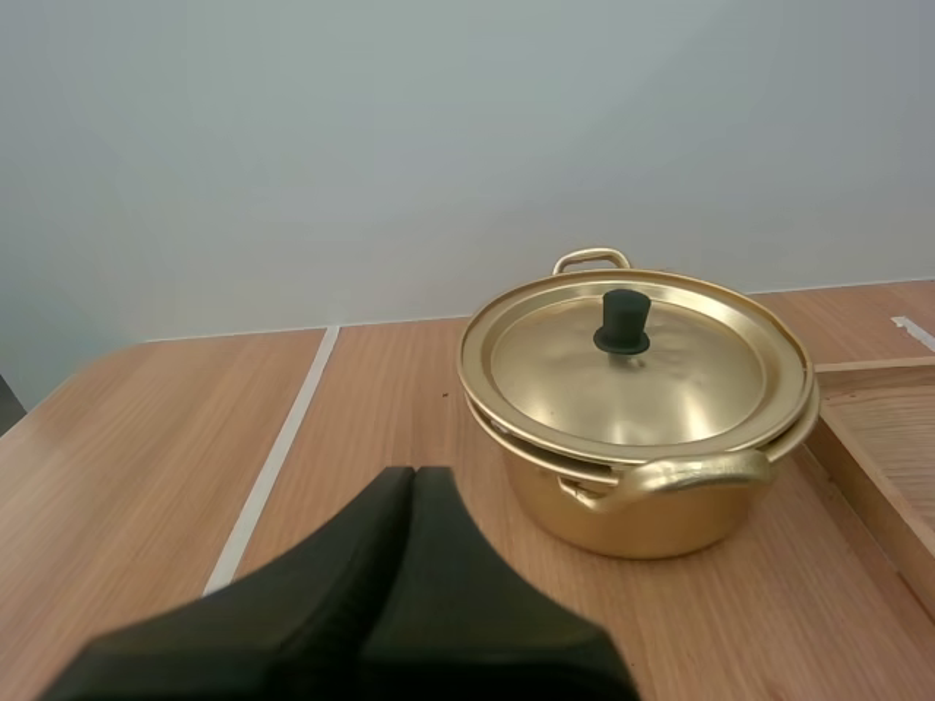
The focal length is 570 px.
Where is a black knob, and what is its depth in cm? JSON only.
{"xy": [624, 322], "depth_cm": 26.9}
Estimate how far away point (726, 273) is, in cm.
47.9
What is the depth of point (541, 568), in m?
0.269
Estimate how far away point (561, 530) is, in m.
0.271
